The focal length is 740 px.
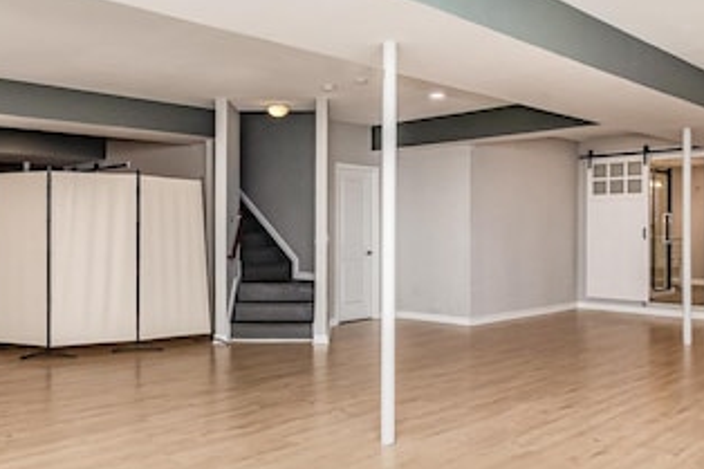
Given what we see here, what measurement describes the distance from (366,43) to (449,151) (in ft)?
18.7

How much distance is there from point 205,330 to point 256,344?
0.59m

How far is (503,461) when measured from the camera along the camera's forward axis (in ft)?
13.0

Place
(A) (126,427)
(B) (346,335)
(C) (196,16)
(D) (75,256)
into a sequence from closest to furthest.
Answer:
(C) (196,16)
(A) (126,427)
(D) (75,256)
(B) (346,335)

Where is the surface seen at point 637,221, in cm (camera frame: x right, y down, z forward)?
(399, -18, 1079)

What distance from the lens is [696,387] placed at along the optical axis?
5925 mm

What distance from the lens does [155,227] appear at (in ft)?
24.8

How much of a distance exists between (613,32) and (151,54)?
136 inches

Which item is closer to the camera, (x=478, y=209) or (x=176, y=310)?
(x=176, y=310)

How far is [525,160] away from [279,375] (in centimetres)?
569

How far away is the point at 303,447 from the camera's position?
13.6 ft

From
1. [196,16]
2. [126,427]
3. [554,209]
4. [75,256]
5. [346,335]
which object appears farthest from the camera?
[554,209]

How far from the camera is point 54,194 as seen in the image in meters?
7.08

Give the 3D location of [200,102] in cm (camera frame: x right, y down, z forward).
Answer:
(-168, -145, 804)

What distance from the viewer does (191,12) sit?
143 inches

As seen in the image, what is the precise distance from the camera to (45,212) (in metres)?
7.07

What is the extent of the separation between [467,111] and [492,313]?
2.70 metres

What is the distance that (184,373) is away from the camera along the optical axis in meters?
6.20

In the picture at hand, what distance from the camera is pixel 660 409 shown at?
5.18 metres

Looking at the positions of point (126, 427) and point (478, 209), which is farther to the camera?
point (478, 209)

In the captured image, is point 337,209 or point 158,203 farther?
point 337,209

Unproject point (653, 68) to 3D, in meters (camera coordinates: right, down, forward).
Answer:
(2.23, -1.24, 5.75)

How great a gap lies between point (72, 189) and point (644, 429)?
5399 millimetres
